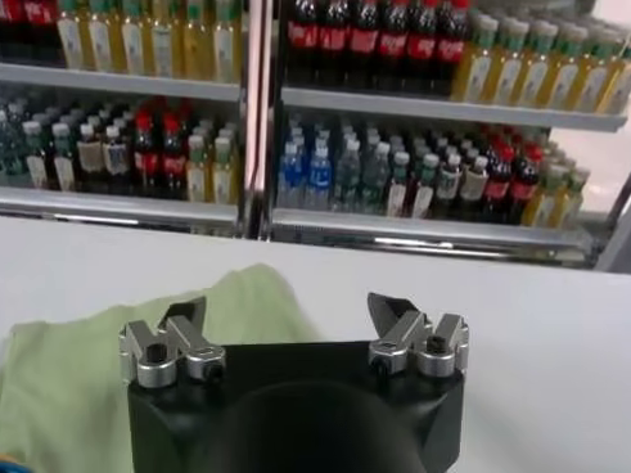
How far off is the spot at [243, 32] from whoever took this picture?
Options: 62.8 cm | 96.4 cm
96.4 cm
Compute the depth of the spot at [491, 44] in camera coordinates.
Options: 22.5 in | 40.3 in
40.3 in
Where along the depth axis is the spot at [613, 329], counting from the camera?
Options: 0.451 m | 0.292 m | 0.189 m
0.292 m
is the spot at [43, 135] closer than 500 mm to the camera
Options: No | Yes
No
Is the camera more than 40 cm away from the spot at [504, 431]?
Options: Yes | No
No
